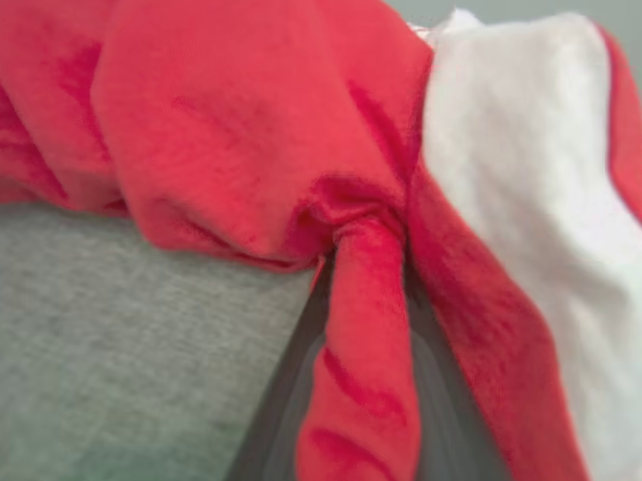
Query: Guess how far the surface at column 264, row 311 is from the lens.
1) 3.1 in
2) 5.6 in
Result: 1)
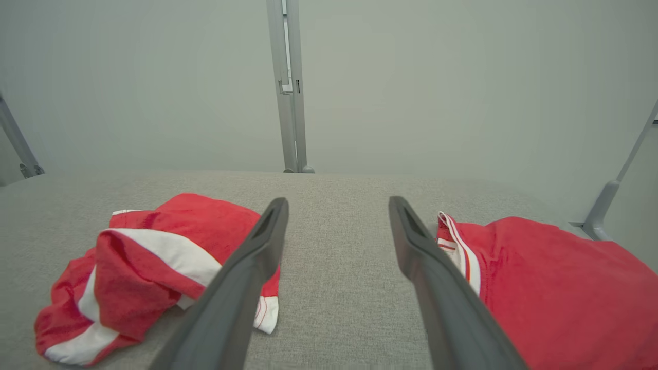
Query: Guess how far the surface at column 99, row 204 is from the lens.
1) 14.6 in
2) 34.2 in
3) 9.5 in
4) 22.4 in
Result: 1)
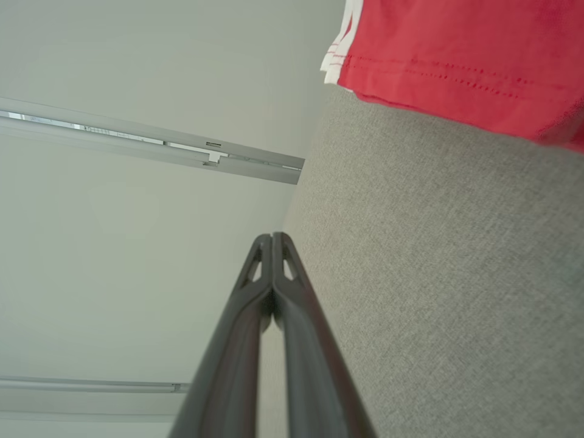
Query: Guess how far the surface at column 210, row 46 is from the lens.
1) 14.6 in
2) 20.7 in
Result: 2)
